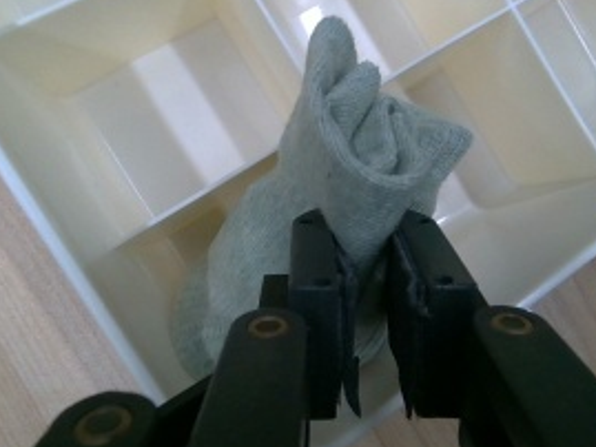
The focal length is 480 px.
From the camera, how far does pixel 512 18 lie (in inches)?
5.35

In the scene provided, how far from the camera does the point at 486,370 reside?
0.204ft

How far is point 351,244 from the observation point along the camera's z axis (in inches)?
3.58

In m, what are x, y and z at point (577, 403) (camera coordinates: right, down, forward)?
(0.031, 0.020, 0.052)

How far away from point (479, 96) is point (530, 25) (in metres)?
0.04

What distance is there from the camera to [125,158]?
0.537 feet

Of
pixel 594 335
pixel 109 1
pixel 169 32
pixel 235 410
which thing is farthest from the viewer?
pixel 594 335

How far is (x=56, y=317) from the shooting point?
0.16 metres

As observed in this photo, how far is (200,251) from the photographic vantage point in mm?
168

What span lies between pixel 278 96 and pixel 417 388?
0.12 m

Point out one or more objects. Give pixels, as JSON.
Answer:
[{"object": "grey sock", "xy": [353, 158]}]

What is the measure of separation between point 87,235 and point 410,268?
7.1 centimetres

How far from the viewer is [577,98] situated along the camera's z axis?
183 mm

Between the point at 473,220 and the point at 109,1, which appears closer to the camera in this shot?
the point at 109,1

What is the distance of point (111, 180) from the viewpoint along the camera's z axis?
16.3cm

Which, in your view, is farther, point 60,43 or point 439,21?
point 439,21

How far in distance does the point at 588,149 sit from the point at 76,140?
0.16 meters

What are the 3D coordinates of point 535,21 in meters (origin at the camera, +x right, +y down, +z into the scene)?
(0.092, -0.079, 0.181)
